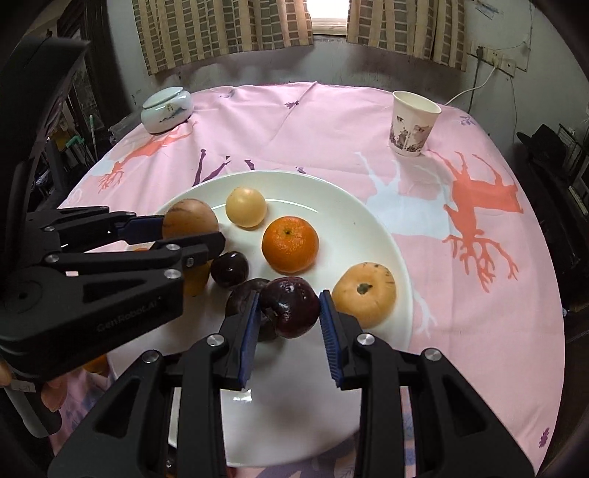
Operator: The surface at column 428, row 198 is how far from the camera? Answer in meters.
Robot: ~0.224 m
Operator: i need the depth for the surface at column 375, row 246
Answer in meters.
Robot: ~0.174 m
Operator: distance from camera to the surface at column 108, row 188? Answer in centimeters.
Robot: ~31.6 cm
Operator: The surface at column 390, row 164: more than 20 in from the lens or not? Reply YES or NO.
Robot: NO
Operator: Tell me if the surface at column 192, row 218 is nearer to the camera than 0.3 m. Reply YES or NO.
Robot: YES
